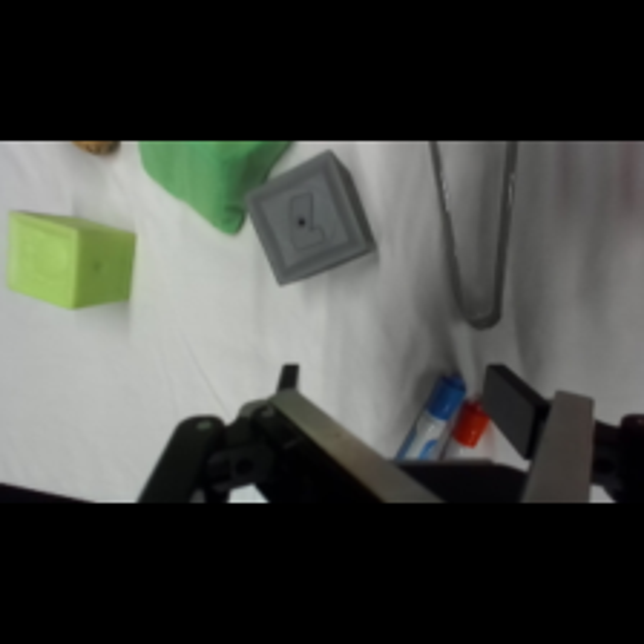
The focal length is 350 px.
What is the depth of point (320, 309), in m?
0.251
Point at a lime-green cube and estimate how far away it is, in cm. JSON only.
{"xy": [67, 263], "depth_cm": 23.2}
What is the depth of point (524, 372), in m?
0.228
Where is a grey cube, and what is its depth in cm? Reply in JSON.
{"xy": [309, 219], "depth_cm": 19.0}
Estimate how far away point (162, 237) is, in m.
0.268
